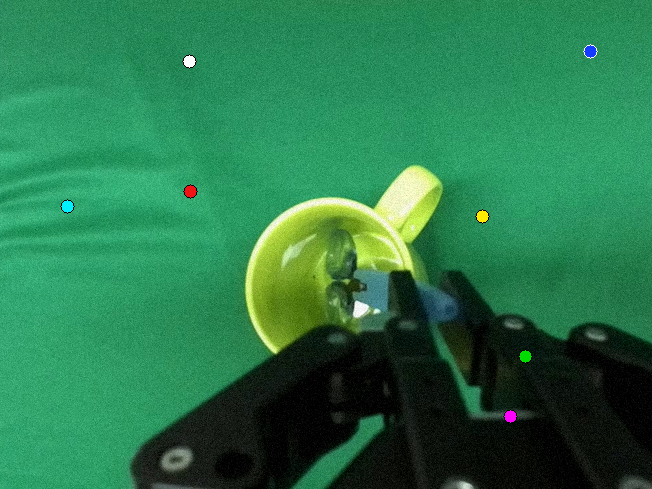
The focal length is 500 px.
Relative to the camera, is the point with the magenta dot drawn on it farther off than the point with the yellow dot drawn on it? no
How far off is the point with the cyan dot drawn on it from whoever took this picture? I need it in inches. 16.5 in
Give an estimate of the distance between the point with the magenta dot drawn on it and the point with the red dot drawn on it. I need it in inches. 13.0 in
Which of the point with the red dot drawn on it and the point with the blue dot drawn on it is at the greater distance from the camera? the point with the red dot drawn on it
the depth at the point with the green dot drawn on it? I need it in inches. 4.3 in
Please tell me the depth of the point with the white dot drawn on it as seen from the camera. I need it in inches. 15.7 in
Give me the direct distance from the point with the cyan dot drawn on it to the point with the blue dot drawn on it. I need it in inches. 16.0 in
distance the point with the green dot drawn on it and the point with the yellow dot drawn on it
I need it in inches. 8.9 in
